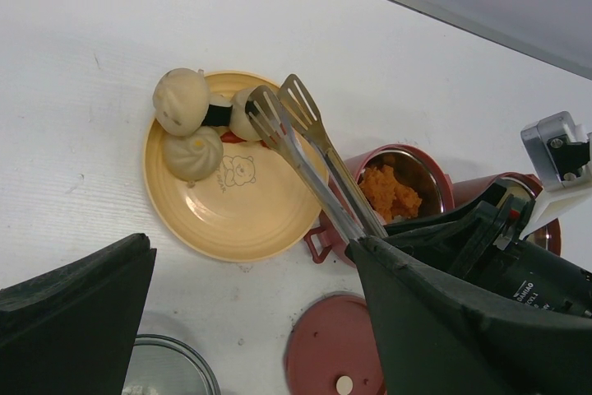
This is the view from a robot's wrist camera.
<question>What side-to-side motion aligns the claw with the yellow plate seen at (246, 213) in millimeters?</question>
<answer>Left: 19mm</answer>
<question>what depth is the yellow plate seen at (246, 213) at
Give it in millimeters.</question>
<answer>386mm</answer>
